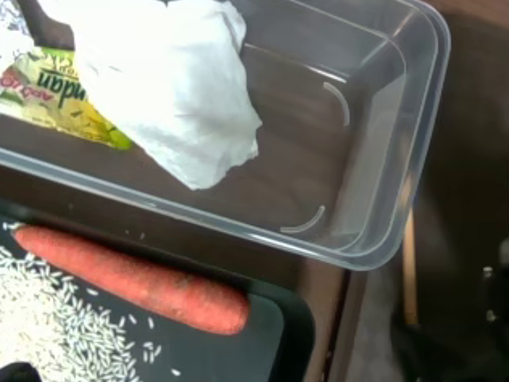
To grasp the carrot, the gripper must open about 0.022 meters.
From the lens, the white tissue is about 0.291 meters away.
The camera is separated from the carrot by 0.283 meters.
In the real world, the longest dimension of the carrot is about 0.132 meters.
